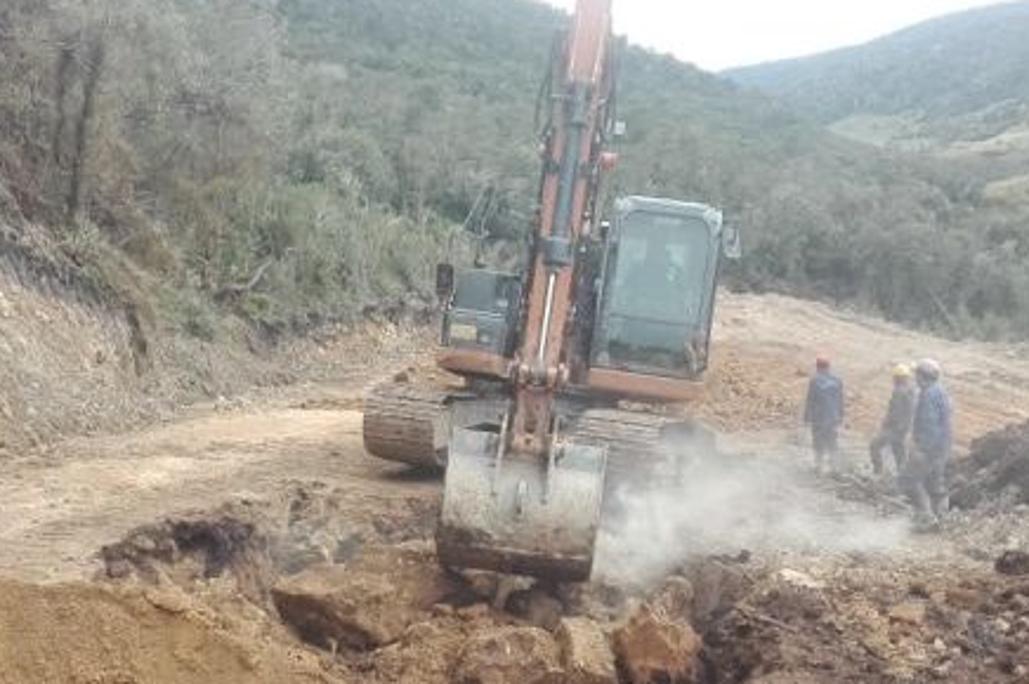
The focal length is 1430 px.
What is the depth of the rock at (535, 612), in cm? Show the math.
Edges: (506, 609), (564, 610)
Physical span ~ 30.5 cm
Span in pixels = sqrt((564 - 506)**2 + (610 - 609)**2) = 58 px
Depth = focal length * physical span / span in pixels = 1430 * 30.5 / 58 = 752.0 cm
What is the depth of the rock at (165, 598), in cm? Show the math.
Edges: (144, 594), (192, 601)
Physical span ~ 18.4 cm
Span in pixels = sqrt((192 - 144)**2 + (601 - 594)**2) = 49 px
Depth = focal length * physical span / span in pixels = 1430 * 18.4 / 49 = 537.0 cm
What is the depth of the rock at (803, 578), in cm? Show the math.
Edges: (777, 572), (823, 587)
Physical span ~ 27.6 cm
Span in pixels = sqrt((823 - 777)**2 + (587 - 572)**2) = 48 px
Depth = focal length * physical span / span in pixels = 1430 * 27.6 / 48 = 822.2 cm
